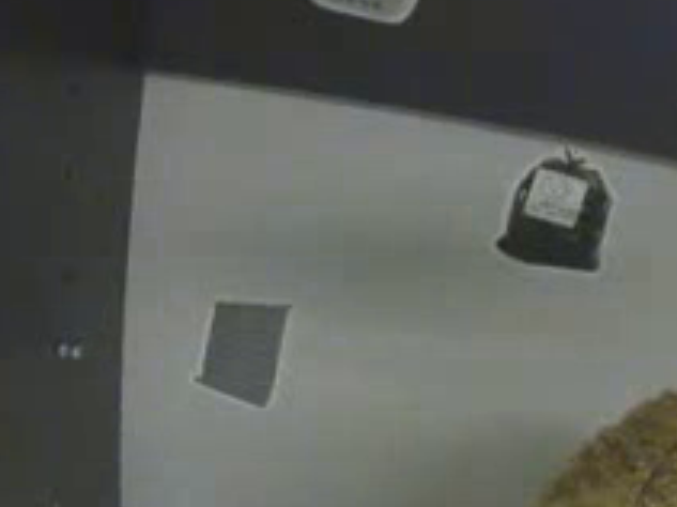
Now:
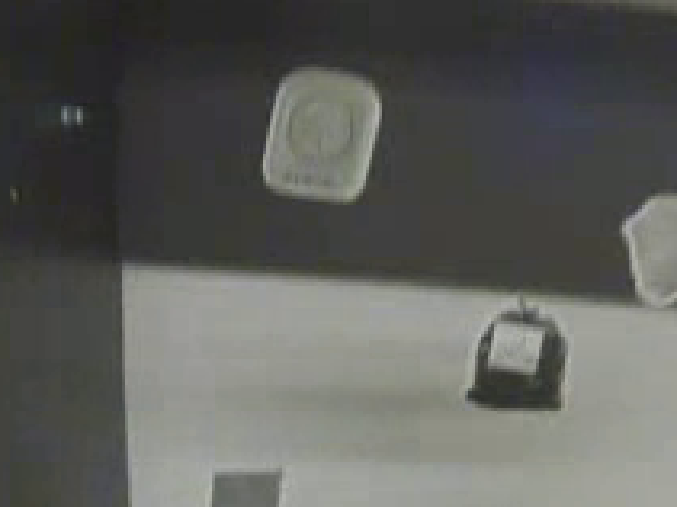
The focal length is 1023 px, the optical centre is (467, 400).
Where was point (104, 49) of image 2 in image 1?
out of view
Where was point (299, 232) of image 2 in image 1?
[339, 54]
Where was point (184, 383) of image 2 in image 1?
[195, 202]
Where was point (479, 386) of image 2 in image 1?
[512, 235]
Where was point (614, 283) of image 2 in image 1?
[671, 144]
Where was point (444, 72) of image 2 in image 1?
out of view
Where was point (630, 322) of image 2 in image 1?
out of view
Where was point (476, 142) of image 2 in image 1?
out of view
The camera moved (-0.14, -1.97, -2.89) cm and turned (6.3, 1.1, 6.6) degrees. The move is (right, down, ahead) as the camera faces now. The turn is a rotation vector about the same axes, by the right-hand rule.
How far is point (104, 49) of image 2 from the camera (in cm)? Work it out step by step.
Match in image 1: out of view, so can't triangulate
Depth ≈ 33.1 cm
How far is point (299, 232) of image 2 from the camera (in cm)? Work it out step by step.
Match in image 1: (339, 54)
Lens distortion: too large to triangulate
Depth ≈ 37.3 cm
